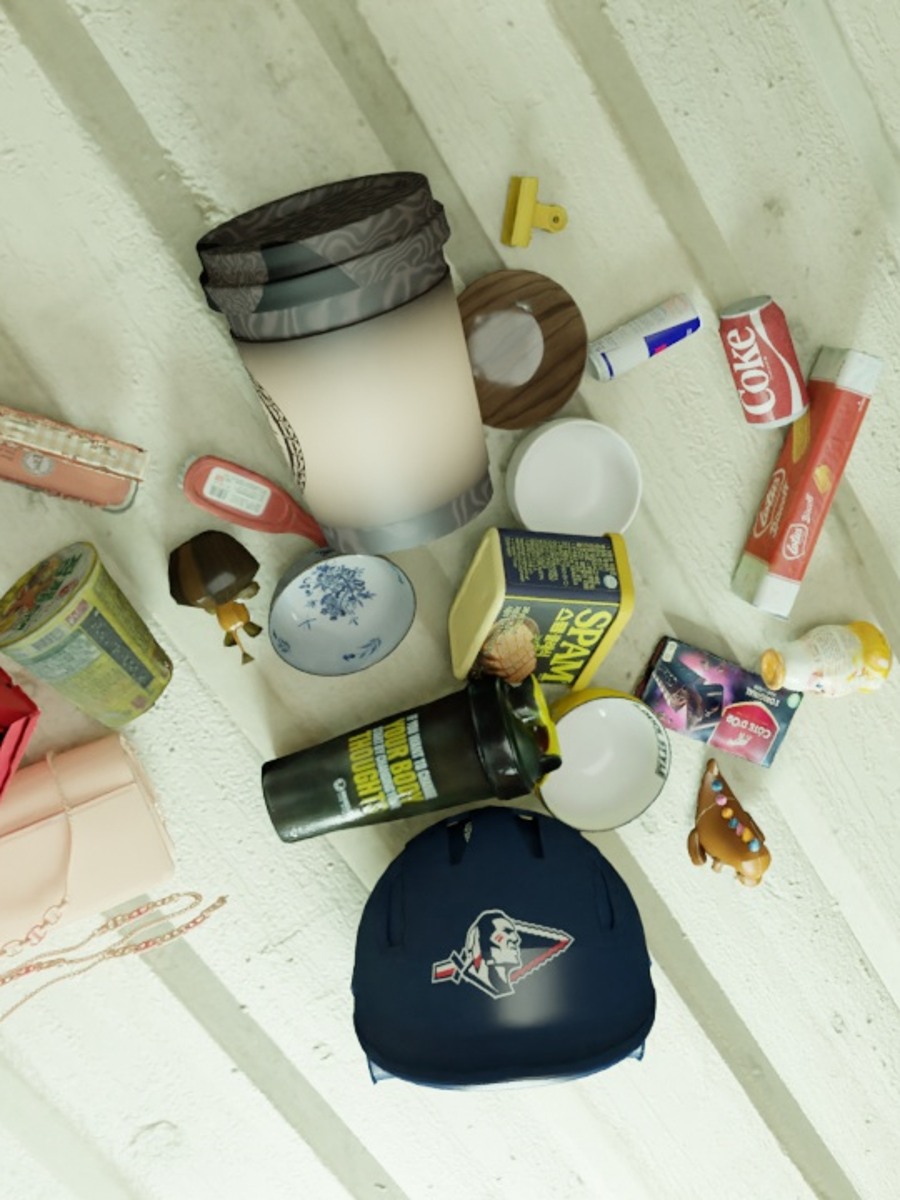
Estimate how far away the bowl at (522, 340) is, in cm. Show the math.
Edges: (522, 269), (522, 430)
Actual span across the line of sight ≈ 12.2 cm
Span in pixels = 430 − 269 = 161 px
Focal length ≈ 1530 px
Distance = focal length × actual span ÷ span in pixels = 1530 × 12.2 ÷ 161 = 115.9 cm
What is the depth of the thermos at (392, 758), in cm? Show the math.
Edges: (263, 800), (553, 720)
Actual span across the line of sight ≈ 22.8 cm
Span in pixels = √((553 − 263)² + (800 − 720)²) = 301 px
Distance = focal length × actual span ÷ span in pixels = 1530 × 22.8 ÷ 301 = 115.9 cm
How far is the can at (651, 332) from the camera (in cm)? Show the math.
Edges: (587, 370), (699, 306)
Actual span across the line of sight ≈ 10.0 cm
Span in pixels = √((699 − 587)² + (370 − 306)²) = 129 px
Distance = focal length × actual span ÷ span in pixels = 1530 × 10.0 ÷ 129 = 118.6 cm
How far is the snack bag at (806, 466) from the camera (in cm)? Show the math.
Edges: (853, 350), (756, 607)
Actual span across the line of sight ≈ 22.4 cm
Span in pixels = √((853 − 756)² + (607 − 350)²) = 275 px
Distance = focal length × actual span ÷ span in pixels = 1530 × 22.4 ÷ 275 = 124.6 cm
